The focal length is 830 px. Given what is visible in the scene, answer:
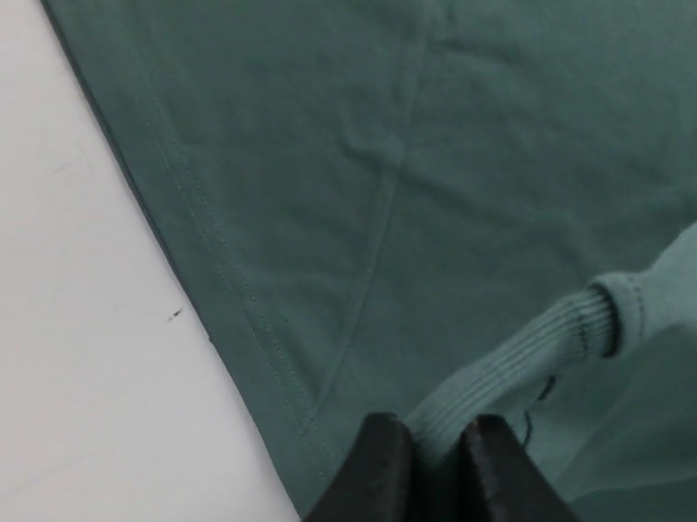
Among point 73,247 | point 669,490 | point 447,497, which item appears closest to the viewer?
point 447,497

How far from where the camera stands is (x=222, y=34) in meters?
0.337

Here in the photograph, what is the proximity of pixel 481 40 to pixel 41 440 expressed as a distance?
234 millimetres

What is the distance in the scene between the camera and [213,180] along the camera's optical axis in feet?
1.100

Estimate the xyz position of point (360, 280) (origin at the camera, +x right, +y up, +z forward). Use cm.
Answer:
(0.5, -0.8, 32.4)

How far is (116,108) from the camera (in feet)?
1.125

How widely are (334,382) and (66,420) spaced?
108mm

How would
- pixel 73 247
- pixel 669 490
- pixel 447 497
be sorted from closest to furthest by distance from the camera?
pixel 447 497, pixel 669 490, pixel 73 247

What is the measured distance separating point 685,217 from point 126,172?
21.9 centimetres

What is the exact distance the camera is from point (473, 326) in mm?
317

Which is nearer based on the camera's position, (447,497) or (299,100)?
(447,497)

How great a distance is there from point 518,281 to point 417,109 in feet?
0.255

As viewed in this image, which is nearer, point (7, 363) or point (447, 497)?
point (447, 497)

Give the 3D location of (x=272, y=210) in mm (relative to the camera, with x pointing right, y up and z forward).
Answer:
(-30, 20, 331)

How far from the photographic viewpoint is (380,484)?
9.2cm

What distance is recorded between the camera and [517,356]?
0.392 feet

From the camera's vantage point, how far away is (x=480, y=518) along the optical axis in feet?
0.295

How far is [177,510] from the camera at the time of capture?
1.087 feet

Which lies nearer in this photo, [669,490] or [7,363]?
[669,490]

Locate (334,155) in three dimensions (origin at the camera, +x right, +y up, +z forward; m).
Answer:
(-0.005, 0.041, 0.328)

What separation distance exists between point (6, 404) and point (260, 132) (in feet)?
0.485

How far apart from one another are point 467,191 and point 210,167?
10.2 centimetres

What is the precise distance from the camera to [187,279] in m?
0.335
